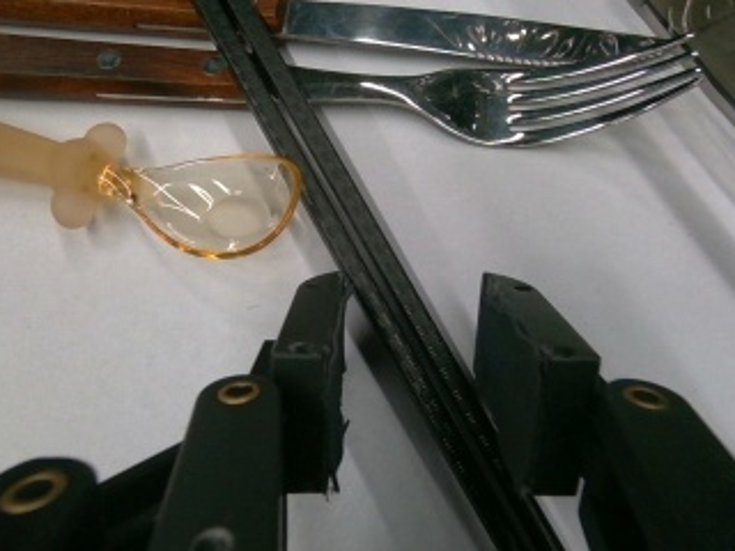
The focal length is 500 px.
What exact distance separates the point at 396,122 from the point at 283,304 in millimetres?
55

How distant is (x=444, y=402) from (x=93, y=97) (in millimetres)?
115

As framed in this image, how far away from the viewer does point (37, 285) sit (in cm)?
11.4

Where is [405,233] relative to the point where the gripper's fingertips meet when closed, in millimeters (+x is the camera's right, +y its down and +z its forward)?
(1, -17, 6)

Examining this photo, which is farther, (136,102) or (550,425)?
(136,102)

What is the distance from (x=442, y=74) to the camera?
129 mm

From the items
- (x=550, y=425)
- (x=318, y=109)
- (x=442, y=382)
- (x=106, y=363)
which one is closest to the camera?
(x=550, y=425)

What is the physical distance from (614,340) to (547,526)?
46mm

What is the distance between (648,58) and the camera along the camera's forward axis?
12.9 cm

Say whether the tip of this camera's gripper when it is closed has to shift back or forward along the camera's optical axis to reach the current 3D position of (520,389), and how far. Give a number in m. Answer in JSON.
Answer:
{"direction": "back", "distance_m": 0.043}

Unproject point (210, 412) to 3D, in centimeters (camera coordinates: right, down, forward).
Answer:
(-1.9, 1.7, 6.0)

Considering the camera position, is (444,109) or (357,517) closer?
(357,517)

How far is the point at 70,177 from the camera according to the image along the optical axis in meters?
0.110

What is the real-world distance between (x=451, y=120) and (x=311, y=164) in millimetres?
37

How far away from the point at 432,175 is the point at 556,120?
0.111 ft

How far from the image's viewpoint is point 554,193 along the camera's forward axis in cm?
12.1

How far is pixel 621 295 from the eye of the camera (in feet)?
0.367

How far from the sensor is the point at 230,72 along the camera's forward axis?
124 millimetres

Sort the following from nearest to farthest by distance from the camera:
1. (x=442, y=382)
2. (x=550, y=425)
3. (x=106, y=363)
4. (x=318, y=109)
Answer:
(x=550, y=425), (x=442, y=382), (x=106, y=363), (x=318, y=109)

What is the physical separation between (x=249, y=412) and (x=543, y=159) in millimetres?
98

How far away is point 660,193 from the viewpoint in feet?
0.402

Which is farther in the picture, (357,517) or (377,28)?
(377,28)

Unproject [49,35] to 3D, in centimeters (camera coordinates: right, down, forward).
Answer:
(-8.8, -6.6, 13.5)

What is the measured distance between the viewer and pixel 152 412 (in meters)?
0.104

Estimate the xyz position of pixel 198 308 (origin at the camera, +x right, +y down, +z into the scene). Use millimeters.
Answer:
(-38, 8, 113)

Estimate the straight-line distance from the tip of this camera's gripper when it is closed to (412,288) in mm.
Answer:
6

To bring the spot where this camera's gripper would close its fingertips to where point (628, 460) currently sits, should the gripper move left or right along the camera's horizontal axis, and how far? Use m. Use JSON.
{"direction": "right", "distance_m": 0.021}
